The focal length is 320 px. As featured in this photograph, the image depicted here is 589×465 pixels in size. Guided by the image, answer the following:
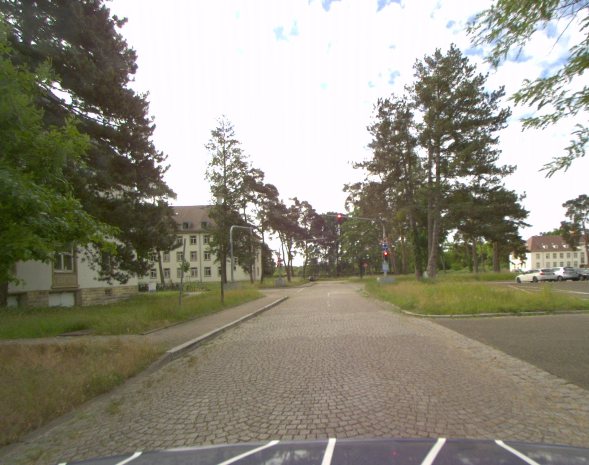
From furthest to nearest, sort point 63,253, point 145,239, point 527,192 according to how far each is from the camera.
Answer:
point 527,192, point 145,239, point 63,253

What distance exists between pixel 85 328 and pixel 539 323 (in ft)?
43.8

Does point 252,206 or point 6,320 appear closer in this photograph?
point 6,320

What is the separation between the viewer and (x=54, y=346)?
27.6 feet

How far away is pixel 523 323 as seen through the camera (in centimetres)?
884

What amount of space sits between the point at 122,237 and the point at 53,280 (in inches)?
397

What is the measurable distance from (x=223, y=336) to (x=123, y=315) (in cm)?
440

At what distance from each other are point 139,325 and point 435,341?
8.17 m

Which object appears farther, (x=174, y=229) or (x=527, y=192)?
(x=174, y=229)

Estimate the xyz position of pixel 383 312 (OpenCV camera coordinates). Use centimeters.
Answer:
(388, 345, 1334)

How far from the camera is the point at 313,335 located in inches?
338

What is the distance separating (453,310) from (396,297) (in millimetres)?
4536

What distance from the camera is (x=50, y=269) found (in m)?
6.06

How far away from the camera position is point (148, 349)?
6.67m

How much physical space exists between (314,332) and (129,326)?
5.16 metres

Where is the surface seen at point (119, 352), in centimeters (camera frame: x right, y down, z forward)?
(-322, 226, 624)

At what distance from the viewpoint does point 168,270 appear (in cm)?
7387

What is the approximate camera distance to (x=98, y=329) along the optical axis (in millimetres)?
9667

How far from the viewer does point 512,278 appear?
4153cm

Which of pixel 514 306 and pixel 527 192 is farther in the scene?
pixel 527 192

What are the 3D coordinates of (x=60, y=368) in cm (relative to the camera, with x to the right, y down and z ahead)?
(-416, 247, 609)

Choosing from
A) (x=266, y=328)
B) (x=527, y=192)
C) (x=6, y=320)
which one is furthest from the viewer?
(x=527, y=192)

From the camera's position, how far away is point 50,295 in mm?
23095
